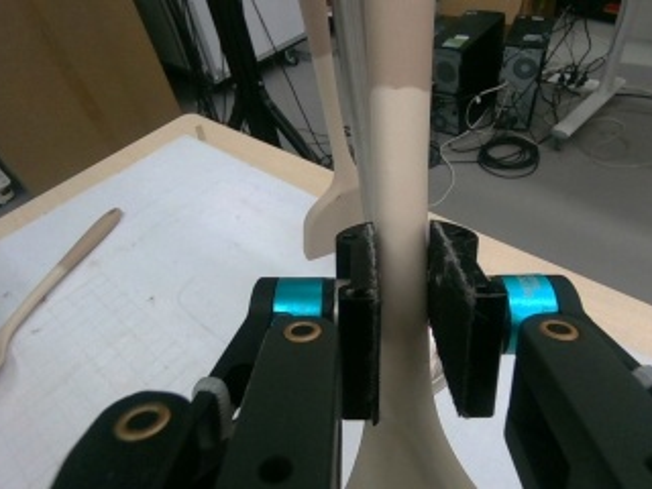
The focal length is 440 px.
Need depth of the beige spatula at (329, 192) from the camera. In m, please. 0.379 m
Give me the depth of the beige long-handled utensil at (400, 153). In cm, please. 9.4 cm
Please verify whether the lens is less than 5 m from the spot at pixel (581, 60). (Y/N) Y
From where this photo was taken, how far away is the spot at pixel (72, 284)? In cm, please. 58.9 cm
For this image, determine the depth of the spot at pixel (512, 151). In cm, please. 162.8 cm
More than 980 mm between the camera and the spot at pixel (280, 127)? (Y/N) Y
